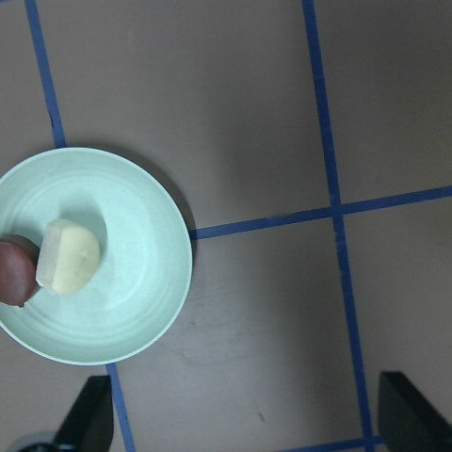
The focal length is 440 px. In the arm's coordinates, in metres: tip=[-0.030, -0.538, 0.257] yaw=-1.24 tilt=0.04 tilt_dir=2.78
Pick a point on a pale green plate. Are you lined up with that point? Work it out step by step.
Pale green plate: at (132, 300)
Where the gripper would land: (228, 250)
Error right in the picture ≈ -0.095 m
Error up in the picture ≈ -0.049 m
Picture right, in the arm's axes = (cos(yaw), sin(yaw)) = (cos(-1.24), sin(-1.24)) = (0.325, -0.946)
Picture up, in the arm's axes = (-sin(yaw), cos(yaw)) = (0.946, 0.325)
Move = error right × picture right + error up × picture up = -0.095 × (0.325, -0.946) + (-0.049) × (0.946, 0.325) = (-0.077, 0.074) m
Goal = tip + move = (-0.030, -0.538) + (-0.077, 0.074) = (-0.107, -0.464) m
Distance to move = √((-0.077)² + 0.074²) = 0.107 m
Lined up (within 0.02 m)? 0.107 ≥ 0.02, so no
